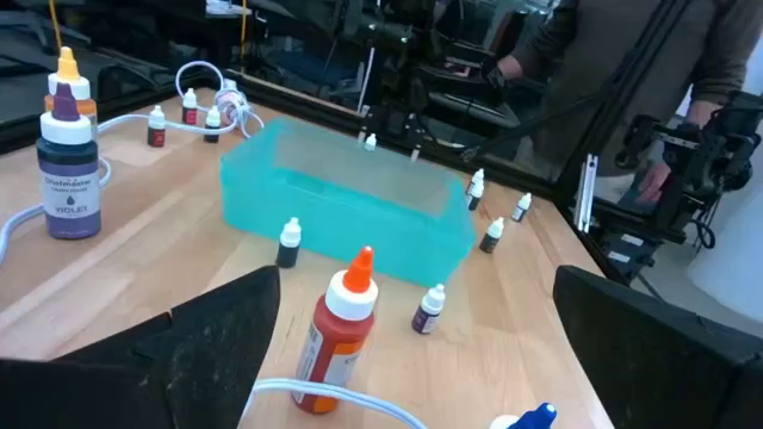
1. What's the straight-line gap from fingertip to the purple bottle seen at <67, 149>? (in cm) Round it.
29 centimeters
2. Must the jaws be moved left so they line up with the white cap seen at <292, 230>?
Yes
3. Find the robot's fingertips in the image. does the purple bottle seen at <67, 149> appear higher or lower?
Higher
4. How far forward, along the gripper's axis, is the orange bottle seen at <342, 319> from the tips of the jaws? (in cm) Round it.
8 centimeters
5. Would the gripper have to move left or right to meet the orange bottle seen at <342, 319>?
Left
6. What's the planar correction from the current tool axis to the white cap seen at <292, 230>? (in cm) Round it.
Left by 9 centimeters, then down by 7 centimeters
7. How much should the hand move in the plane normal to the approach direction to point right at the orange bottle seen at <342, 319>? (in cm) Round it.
Left by 3 centimeters, then down by 7 centimeters
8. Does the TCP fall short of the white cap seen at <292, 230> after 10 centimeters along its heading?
Yes
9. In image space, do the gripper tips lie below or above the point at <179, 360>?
Above
